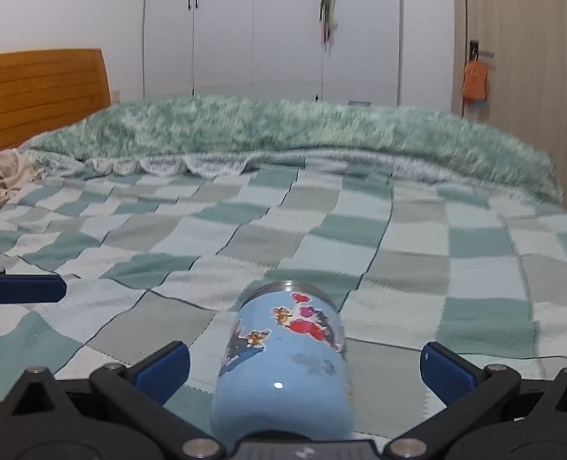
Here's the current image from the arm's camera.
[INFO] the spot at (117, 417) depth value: 71 mm
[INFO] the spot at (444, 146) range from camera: 765 mm
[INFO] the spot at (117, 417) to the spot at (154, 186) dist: 767 mm
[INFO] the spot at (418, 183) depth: 707 mm
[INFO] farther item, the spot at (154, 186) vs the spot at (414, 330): The spot at (154, 186)
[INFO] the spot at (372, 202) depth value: 623 mm
